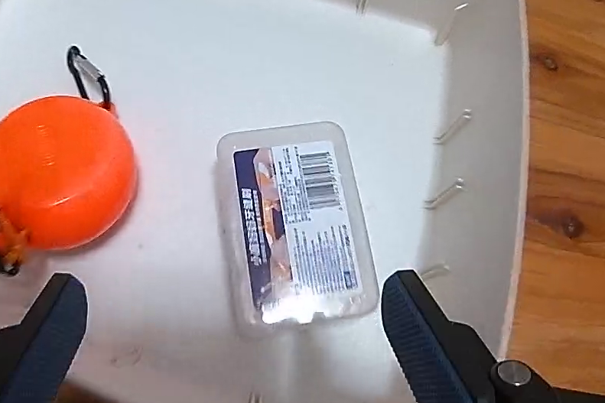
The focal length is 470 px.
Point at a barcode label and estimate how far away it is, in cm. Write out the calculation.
Location: (320, 184)
Edge pixels: (313, 153), (324, 208)
Size in pixels = sqrt((324 - 313)**2 + (208 - 153)**2) = 56 px
Actual size ~ 2.4 cm
Distance from the camera = focal length * actual size / size in pixels = 470 * 2.4 / 56 = 20.1 cm
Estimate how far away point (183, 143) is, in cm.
24.4
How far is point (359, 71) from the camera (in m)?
0.258
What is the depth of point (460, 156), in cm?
20.7
